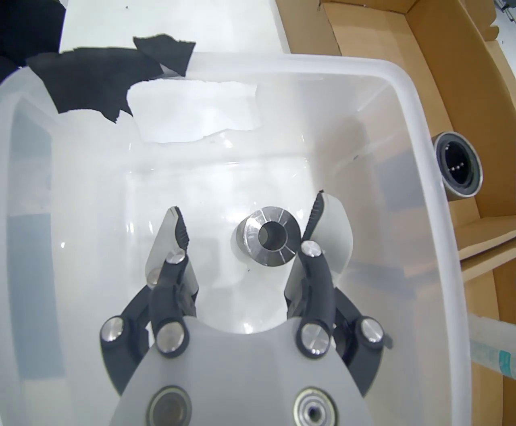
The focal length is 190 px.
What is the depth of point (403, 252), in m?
0.10
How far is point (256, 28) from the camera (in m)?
0.21
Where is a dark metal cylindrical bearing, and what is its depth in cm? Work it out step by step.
Location: (269, 234)
Endpoints: (250, 256), (291, 215)
Span in pixels = sqrt((291 - 250)^2 + (256 - 215)^2) = 58 px
Physical span ≈ 3.7 cm
Depth = focal length * physical span / span in pixels = 190 * 3.7 / 58 = 12.1 cm
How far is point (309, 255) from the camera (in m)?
0.08
